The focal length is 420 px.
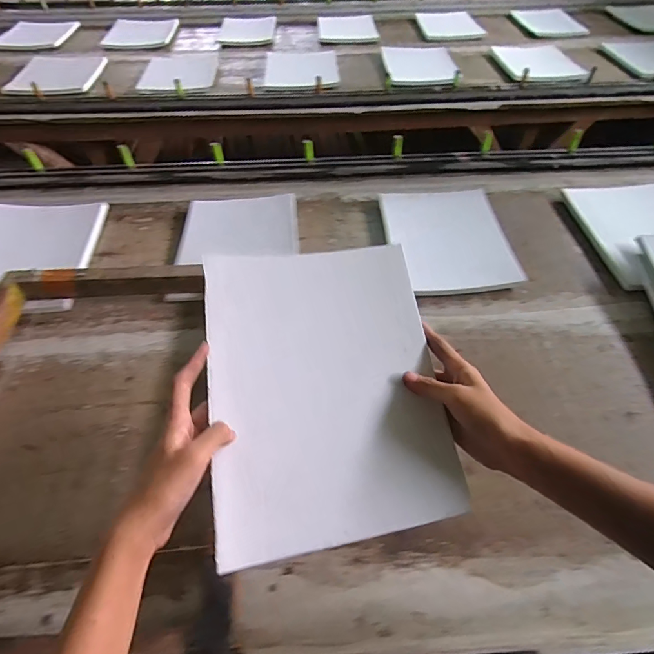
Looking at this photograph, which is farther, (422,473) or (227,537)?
(422,473)

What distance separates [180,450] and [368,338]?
19.6 centimetres

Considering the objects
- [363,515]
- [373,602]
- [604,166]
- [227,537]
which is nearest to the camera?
[227,537]

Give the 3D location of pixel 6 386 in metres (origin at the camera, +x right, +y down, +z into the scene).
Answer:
(-0.441, 0.081, 0.581)

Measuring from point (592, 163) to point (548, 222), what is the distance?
0.228 meters

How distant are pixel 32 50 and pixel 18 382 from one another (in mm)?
1453

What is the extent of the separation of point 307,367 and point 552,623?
35.2cm

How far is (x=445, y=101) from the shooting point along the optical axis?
117.6cm

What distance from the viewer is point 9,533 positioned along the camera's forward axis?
462 mm

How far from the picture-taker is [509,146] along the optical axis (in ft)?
4.129

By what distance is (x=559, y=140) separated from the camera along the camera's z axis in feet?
3.966

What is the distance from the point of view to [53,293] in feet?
2.180

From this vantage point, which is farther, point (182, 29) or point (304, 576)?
point (182, 29)

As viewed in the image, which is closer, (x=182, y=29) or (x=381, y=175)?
(x=381, y=175)

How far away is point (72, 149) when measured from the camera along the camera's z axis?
1.277 m

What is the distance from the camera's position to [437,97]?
1177 millimetres

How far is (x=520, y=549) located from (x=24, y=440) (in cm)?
60.4

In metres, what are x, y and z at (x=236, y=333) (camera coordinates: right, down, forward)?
(-0.083, 0.006, 0.385)

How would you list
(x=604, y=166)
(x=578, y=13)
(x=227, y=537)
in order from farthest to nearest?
(x=578, y=13) > (x=604, y=166) > (x=227, y=537)

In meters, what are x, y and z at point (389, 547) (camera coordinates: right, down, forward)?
(0.069, 0.244, 0.465)

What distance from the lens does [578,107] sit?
47.23 inches

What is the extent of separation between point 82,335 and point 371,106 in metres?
0.977

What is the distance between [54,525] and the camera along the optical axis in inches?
18.86
